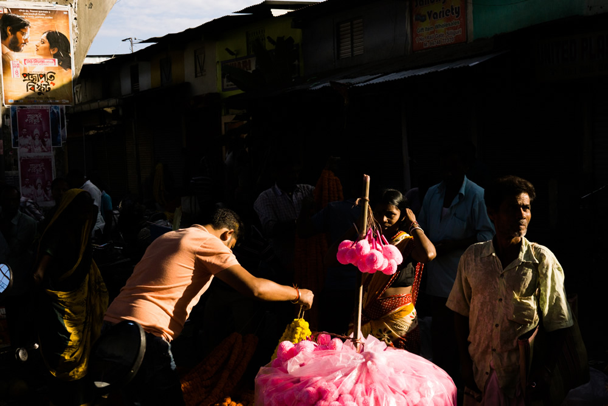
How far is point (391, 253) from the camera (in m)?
2.86
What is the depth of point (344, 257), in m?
2.84
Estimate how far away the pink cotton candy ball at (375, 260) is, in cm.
275.6
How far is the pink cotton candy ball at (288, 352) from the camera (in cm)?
299.2
